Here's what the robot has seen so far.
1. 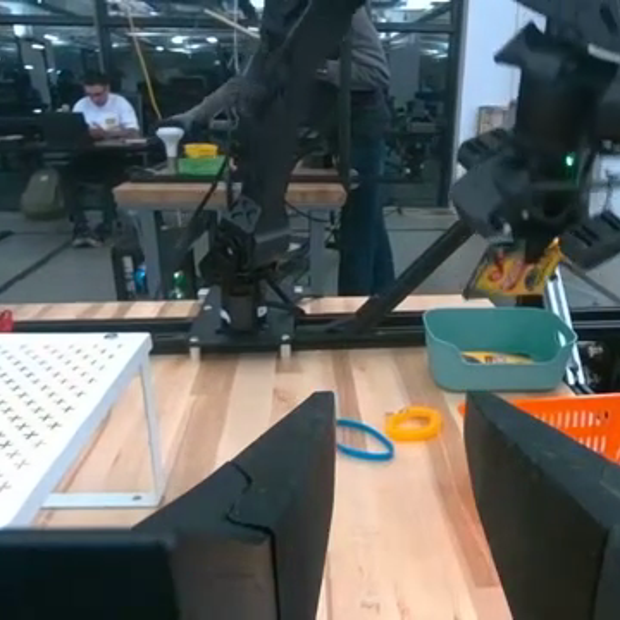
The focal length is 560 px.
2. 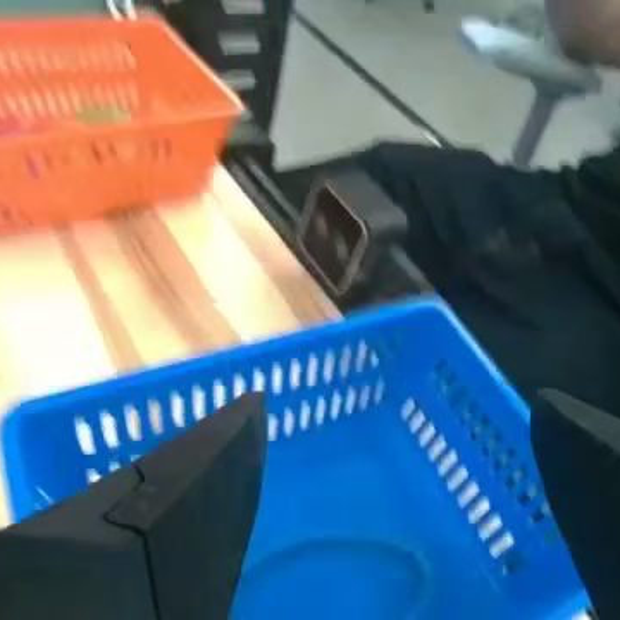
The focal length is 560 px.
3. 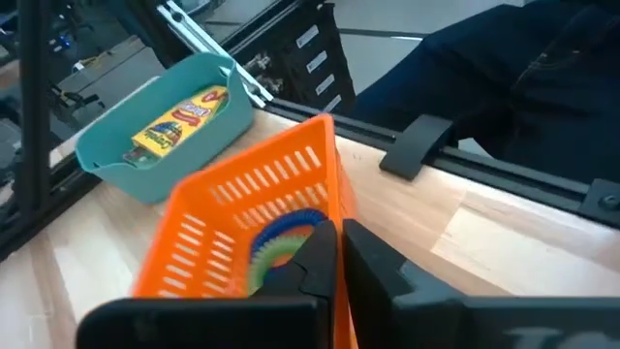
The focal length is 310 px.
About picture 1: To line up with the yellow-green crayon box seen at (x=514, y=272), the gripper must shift right.
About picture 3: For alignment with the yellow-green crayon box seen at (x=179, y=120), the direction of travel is left.
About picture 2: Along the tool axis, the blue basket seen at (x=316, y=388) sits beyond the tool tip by 0.092 metres.
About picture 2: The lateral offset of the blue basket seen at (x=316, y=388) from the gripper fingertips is 0.025 metres to the left.
